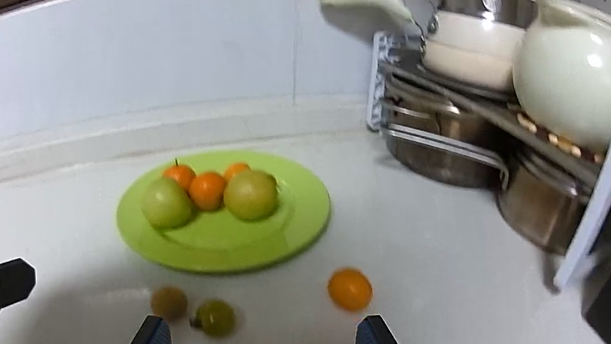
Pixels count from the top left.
### Is it untrue that the green tomato near (166, 206) is not right of the orange near (348, 286)?
No

### If the green tomato near (166, 206) stays put and the orange near (348, 286) is nudged so they separate, which way is the orange near (348, 286) nudged, left or right, as the camera sees it?
Right

